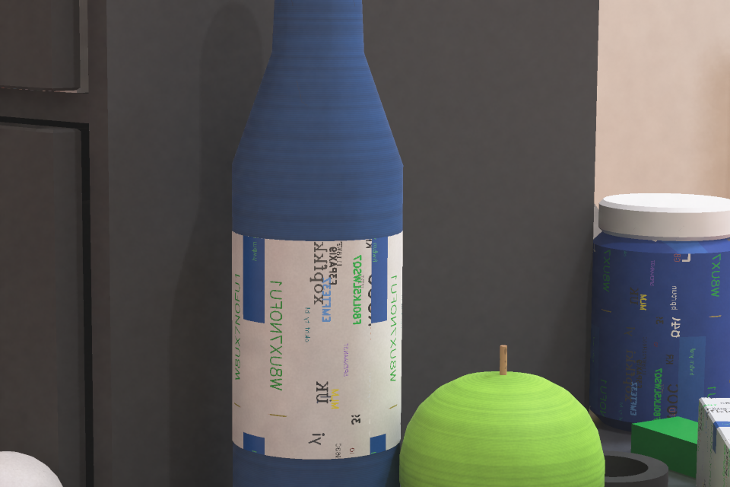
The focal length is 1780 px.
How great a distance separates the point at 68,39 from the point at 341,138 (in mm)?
100

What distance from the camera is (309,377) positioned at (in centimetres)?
60.2

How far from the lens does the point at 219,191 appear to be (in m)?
0.643

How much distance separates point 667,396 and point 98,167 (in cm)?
31.2

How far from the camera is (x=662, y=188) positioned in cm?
370.6

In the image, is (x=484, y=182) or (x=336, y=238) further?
(x=484, y=182)

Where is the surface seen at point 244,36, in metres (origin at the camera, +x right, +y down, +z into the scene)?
(-0.044, -0.075, 0.644)

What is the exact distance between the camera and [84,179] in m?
0.976

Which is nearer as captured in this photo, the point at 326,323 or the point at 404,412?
the point at 326,323

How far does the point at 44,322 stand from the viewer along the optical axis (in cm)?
61.8

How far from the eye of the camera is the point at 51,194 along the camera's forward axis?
60.8 cm

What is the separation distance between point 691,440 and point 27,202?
29.7 cm

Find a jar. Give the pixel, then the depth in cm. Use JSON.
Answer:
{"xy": [659, 307], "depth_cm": 79.5}

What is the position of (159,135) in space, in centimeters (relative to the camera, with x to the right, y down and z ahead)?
(-7.2, -3.8, 61.9)

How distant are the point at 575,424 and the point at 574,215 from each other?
0.217 m

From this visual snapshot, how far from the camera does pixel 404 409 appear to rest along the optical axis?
731 millimetres

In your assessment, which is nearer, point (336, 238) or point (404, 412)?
point (336, 238)

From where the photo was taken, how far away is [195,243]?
0.637 meters
